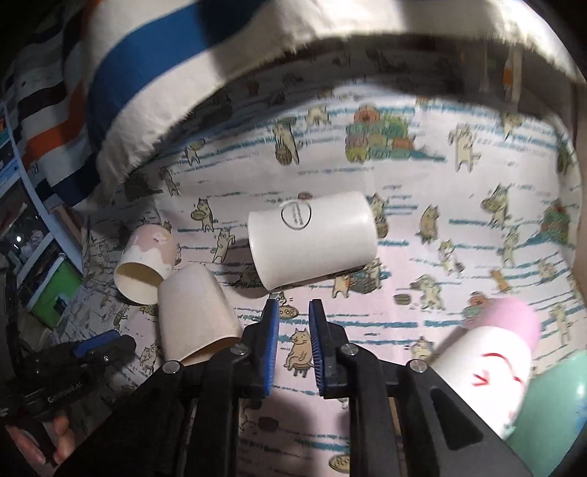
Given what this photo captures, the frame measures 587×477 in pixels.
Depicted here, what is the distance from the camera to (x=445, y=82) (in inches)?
7.78

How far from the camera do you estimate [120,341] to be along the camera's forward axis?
144 mm

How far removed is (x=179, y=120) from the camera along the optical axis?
0.159 m

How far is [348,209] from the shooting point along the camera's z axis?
0.191 metres

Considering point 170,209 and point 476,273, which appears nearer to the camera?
point 476,273

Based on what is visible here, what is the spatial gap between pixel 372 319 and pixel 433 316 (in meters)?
0.057

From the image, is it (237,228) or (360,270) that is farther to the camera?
(237,228)

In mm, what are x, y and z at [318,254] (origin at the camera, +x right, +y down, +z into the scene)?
(21, 6, 193)

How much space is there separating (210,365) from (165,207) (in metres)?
0.334

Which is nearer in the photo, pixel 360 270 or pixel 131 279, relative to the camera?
pixel 360 270

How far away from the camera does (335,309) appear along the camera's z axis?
0.203m

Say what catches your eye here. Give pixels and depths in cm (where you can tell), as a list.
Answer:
- pink mug (146, 263): 22.8 cm
- green mug (554, 414)
- white cup (312, 239): 18.9 cm
- pink-topped white mug (492, 359)
- beige cup (193, 312): 15.2 cm
- striped blanket (146, 73)

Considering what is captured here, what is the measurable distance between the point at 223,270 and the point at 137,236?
0.132m

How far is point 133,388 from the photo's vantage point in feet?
0.564

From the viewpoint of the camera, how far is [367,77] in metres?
0.243

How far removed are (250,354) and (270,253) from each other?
4.63 inches

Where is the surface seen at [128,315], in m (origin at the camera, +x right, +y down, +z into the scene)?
(-0.250, 0.103, 0.262)

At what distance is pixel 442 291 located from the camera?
0.186 m
